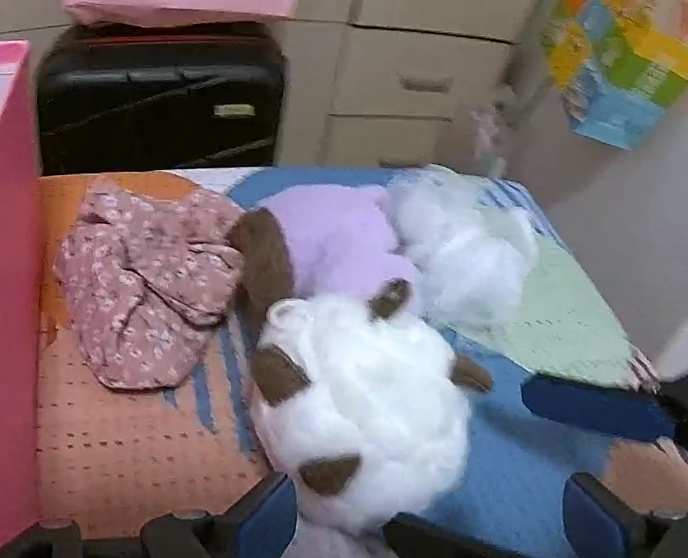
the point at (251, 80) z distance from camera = 30.9 inches
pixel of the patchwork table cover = (137, 435)
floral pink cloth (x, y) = (146, 287)
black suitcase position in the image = (162, 98)
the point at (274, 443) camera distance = 7.3 inches
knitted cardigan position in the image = no knitted cardigan in this image
